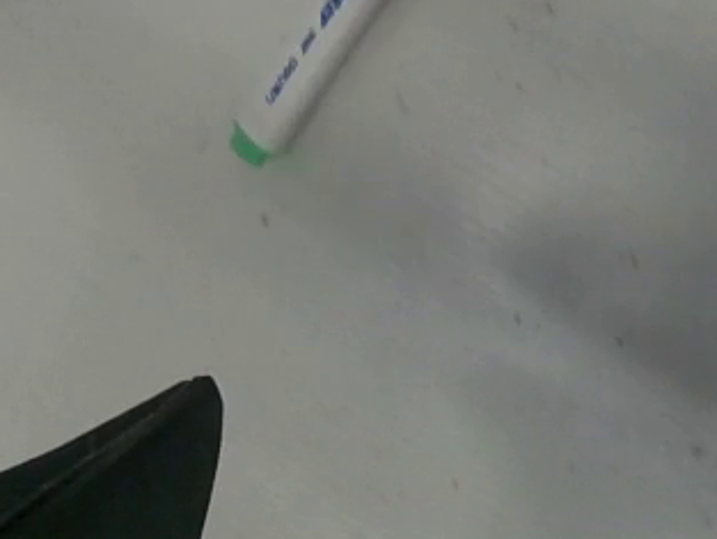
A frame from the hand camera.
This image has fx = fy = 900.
(1) Which of pixel [161, 457] and pixel [292, 306] is the camera farther from?
a) pixel [292, 306]
b) pixel [161, 457]
Solution: a
(2) Nearer to camera: pixel [248, 159], or pixel [216, 530]?
a) pixel [248, 159]
b) pixel [216, 530]
Solution: a
(3) What distance separates pixel [411, 157] from the camera?
a) 20.7 cm
b) 30.9 cm
Solution: a
(4) Can you measure pixel [385, 377] to pixel [166, 141]?
a) 4.5 cm
b) 8.4 cm
Solution: b
(5) How far does pixel [166, 141] lie from the point of view of this shot?
a) 24.3 cm
b) 16.3 cm
Solution: a
(6) Give the depth of pixel [385, 377] relative to the camera.
a) 47.1 cm
b) 10.7 cm
c) 22.4 cm
d) 5.1 cm
Solution: c
(7) How far is pixel [248, 159] located from pixel [411, 157]?
a) 8.3 cm
b) 4.6 cm
Solution: b
